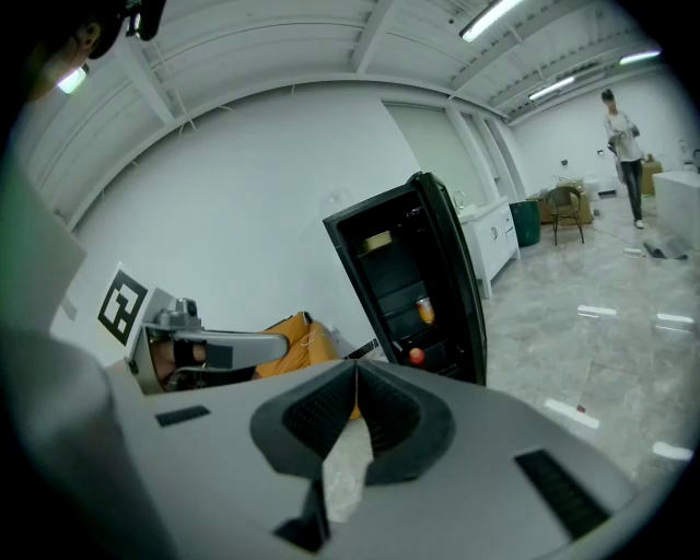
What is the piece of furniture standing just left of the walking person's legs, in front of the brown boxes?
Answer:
It is a chair with armrests and thin legs.
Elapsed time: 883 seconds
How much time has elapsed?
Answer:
The elapsed time is 883 seconds.
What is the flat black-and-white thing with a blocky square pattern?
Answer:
A printed square marker
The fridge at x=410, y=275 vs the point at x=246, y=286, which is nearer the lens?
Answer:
The fridge at x=410, y=275 sits closer.
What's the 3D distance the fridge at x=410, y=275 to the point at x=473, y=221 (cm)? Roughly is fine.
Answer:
Straight line: 88 centimeters.
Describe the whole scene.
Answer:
A gripper's jaws fill the bottom of a wide, round-edged view of a white room with a shiny tiled floor. A small black fridge stands open near the middle with a few items inside, and something orange lies to its left. Farther back on the right are a white cabinet, a dark green bin, a chair, some boxes and a person in a light top.
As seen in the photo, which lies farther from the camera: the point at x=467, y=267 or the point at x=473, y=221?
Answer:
It would be the point at x=473, y=221.
